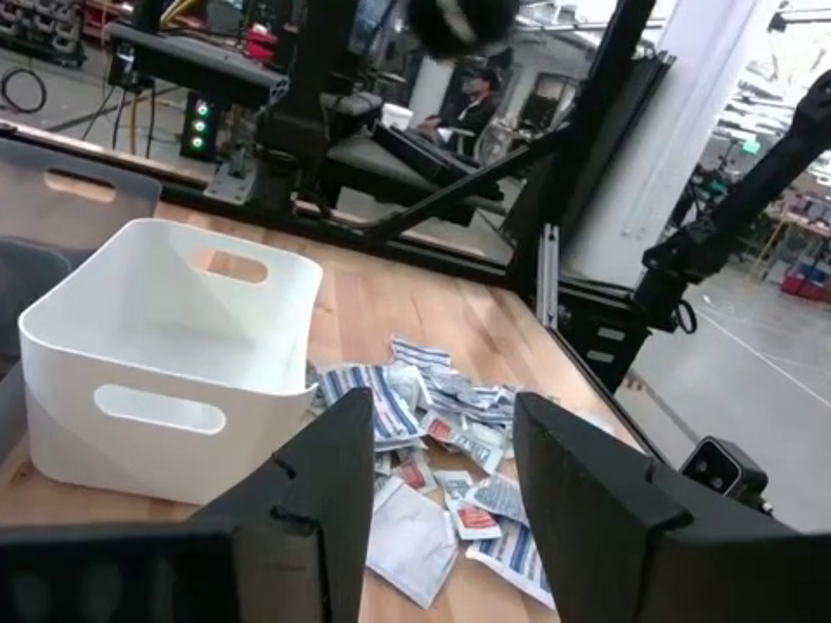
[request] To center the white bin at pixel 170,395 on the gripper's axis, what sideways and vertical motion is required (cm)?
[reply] Move the gripper 11.5 centimeters left and 6.5 centimeters down.
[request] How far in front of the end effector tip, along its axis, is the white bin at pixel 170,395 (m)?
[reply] Something like 0.130 meters.
